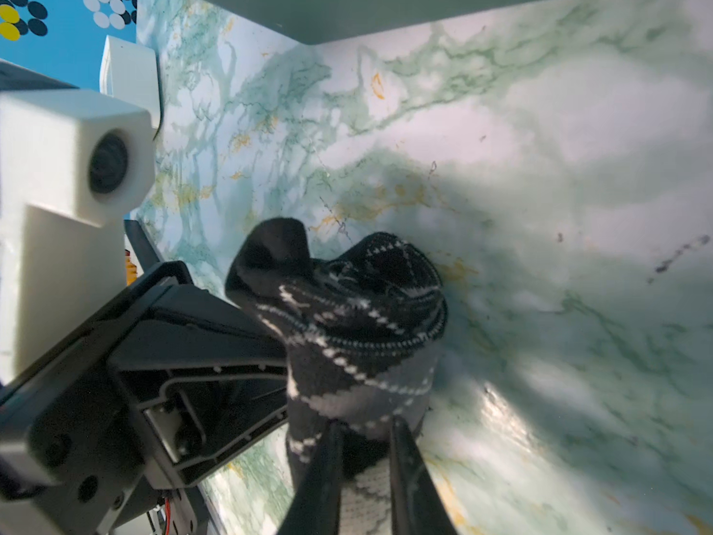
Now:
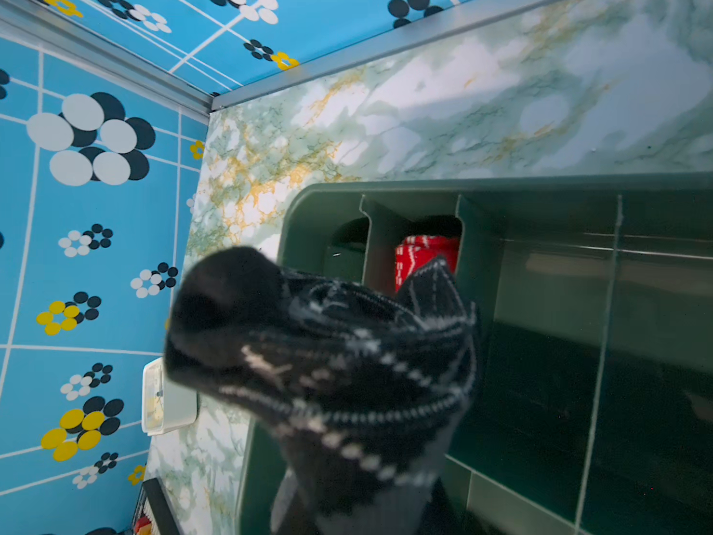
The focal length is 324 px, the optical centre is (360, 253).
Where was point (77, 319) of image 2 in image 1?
[19, 27]
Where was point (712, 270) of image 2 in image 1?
out of view
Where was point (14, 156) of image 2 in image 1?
out of view
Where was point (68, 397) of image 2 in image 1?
hidden
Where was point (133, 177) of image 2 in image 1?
out of view
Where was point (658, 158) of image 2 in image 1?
out of view
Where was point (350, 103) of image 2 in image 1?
out of view
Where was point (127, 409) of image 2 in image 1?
hidden
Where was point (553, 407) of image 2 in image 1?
out of view
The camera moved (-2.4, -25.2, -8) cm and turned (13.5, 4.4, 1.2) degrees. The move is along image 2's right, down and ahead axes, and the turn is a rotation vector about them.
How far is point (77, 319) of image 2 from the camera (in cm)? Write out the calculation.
In image 1: (19, 27)
Lens distortion: small, but non-square pixels can throw off triangulation
Depth ≈ 49.8 cm
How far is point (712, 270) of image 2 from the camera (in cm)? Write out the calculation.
In image 1: out of view, so can't triangulate
Depth ≈ 15.0 cm
